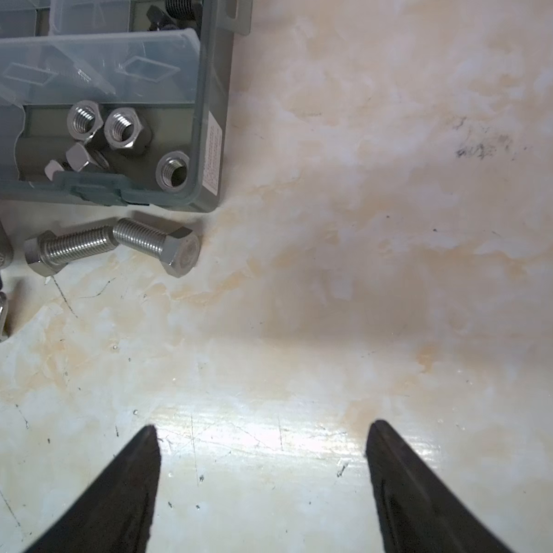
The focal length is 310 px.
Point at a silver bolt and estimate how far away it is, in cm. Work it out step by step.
Pixel: (172, 246)
Endpoints: (126, 218), (196, 261)
Size in the image = sqrt((196 - 126)^2 + (261 - 218)^2) = 82 px
Real size ≈ 4.9 cm
Distance from the camera = focal length * real size / size in the image = 310 * 4.9 / 82 = 18.5 cm
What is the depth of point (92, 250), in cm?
19.1
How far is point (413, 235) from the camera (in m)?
0.170
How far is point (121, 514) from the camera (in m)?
0.073
